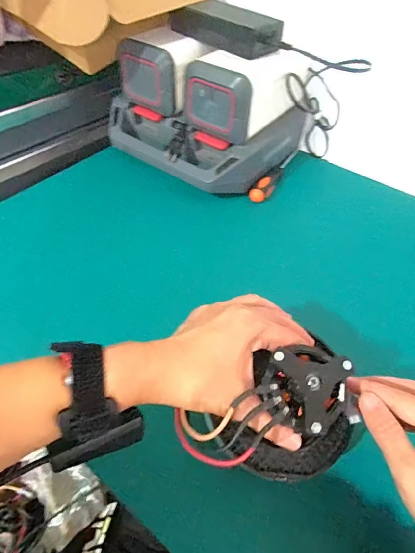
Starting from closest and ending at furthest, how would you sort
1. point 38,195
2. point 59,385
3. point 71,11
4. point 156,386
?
point 59,385
point 156,386
point 71,11
point 38,195

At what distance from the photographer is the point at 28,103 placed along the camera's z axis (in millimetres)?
561

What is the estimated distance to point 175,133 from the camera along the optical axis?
54.2cm

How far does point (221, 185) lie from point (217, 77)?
0.465ft

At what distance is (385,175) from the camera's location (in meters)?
0.821

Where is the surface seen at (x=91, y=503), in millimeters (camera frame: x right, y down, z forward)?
(-191, 375, 564)

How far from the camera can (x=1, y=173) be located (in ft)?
1.923

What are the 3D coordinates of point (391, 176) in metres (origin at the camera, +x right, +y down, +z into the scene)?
(0.436, -0.238, 0.811)

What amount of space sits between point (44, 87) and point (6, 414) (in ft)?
1.863

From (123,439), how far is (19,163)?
53.8 centimetres

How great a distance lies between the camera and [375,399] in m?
0.259

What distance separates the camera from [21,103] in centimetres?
55.1

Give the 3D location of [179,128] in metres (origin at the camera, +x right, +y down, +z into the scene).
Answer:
(-0.044, -0.237, 0.548)

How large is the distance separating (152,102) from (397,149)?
574 millimetres

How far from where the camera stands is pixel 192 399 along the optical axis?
229 millimetres

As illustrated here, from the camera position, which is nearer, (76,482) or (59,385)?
(59,385)

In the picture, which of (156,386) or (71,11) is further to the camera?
(71,11)

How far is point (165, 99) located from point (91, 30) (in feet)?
0.423

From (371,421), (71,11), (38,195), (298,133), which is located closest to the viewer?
(371,421)

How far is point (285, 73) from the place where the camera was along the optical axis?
508 millimetres

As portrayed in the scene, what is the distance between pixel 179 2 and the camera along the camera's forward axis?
49.8 cm

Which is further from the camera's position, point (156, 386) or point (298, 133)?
point (298, 133)

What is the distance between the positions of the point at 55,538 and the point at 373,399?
56.6 cm
